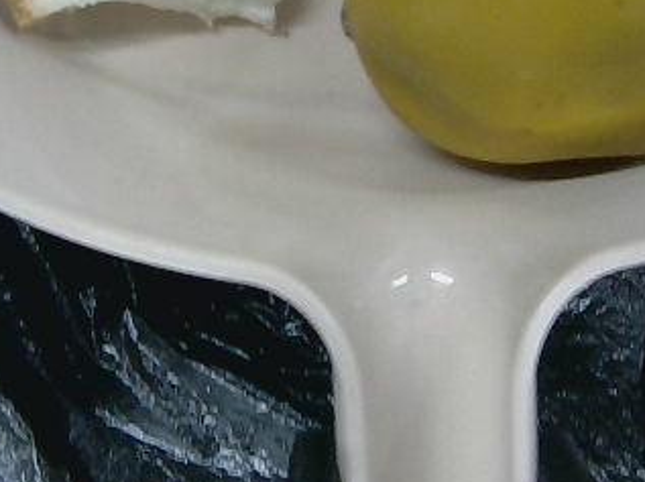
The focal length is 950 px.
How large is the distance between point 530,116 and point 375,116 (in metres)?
0.050

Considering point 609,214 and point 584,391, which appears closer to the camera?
point 609,214

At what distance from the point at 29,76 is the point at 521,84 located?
0.315ft

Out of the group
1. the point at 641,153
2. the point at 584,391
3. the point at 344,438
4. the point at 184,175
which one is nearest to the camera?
the point at 344,438

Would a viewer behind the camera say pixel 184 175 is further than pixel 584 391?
No

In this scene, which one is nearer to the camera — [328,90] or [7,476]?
[328,90]

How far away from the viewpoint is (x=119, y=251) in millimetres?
151

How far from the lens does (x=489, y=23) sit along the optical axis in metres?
0.149

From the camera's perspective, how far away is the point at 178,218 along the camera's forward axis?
0.536ft

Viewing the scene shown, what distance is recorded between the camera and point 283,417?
15.14 inches

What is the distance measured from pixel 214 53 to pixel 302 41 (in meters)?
0.019

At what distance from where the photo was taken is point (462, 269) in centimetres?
15.6

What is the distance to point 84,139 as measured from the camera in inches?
7.08

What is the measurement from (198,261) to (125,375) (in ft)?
0.775

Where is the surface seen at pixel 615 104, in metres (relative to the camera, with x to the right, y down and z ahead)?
(0.048, -0.022, 0.151)

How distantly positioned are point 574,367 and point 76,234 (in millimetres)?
268

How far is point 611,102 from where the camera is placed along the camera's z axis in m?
0.151

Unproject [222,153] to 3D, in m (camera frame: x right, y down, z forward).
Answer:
(-0.020, -0.018, 0.194)

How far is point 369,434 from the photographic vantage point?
144mm

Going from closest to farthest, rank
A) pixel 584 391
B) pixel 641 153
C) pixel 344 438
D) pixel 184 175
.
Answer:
pixel 344 438 < pixel 641 153 < pixel 184 175 < pixel 584 391

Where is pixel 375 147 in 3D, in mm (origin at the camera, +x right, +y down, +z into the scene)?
(11, -19, 196)

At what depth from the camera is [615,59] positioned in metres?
0.145
